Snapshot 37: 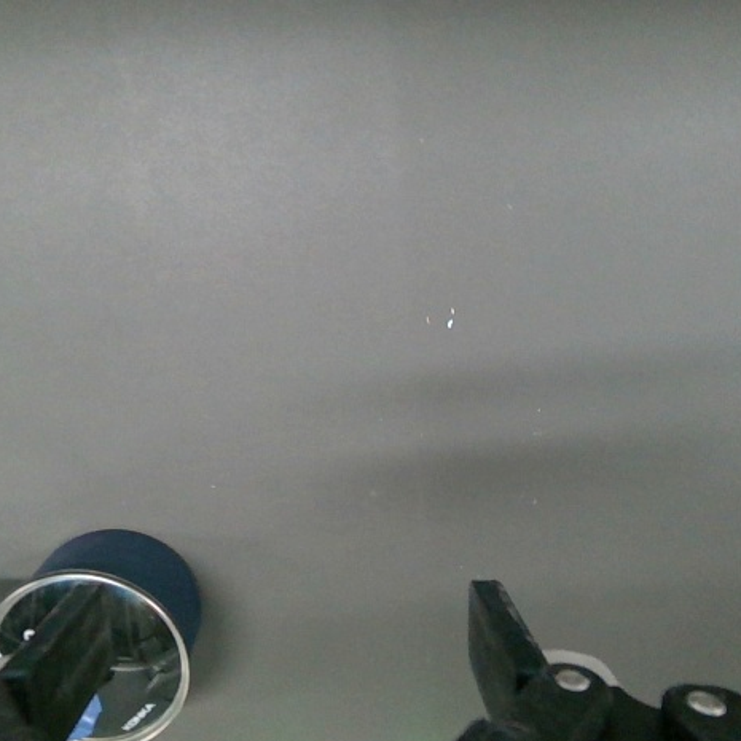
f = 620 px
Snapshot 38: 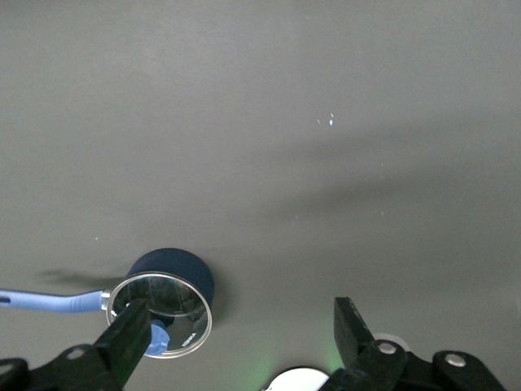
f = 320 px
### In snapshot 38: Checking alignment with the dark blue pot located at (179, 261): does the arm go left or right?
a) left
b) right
a

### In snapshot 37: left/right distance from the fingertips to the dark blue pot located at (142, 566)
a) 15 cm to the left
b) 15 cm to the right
a

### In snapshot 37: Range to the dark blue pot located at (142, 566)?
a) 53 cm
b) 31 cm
a

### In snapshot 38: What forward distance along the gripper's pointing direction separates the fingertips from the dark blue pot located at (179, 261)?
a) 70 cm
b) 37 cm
b

